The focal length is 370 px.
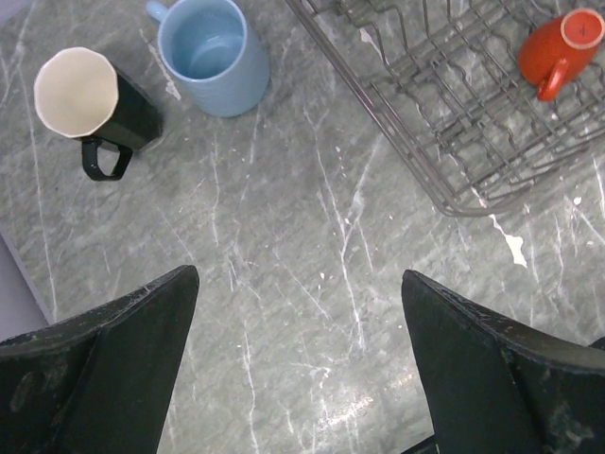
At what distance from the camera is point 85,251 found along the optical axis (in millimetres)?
450

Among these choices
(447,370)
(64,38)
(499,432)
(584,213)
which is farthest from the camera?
(64,38)

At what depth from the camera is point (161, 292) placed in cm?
11.5

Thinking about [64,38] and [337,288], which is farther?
[64,38]

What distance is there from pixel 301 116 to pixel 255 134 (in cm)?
5.7

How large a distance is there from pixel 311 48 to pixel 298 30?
1.09 inches

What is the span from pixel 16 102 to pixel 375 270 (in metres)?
0.495

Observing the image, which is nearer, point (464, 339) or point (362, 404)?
point (464, 339)

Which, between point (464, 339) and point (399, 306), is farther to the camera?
point (399, 306)

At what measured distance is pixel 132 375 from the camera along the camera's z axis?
96 millimetres

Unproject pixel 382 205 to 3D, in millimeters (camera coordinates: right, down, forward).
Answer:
(91, -27, 415)

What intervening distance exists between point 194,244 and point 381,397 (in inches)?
10.80

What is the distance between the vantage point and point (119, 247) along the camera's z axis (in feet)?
1.461

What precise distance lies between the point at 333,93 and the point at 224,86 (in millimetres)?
128

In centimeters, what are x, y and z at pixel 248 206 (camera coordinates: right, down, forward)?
(-6.2, -2.7, 43.1)

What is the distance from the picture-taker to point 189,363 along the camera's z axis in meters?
0.431

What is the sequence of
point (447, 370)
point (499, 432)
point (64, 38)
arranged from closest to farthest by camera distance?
point (499, 432), point (447, 370), point (64, 38)

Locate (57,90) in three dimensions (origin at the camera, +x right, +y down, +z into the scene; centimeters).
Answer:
(-23.6, -13.5, 35.4)

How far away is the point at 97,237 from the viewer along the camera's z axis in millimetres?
449

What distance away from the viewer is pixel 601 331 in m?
0.386

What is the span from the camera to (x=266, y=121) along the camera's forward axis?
433 millimetres

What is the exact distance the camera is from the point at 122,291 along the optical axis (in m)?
0.443

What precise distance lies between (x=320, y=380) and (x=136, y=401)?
34.5 centimetres
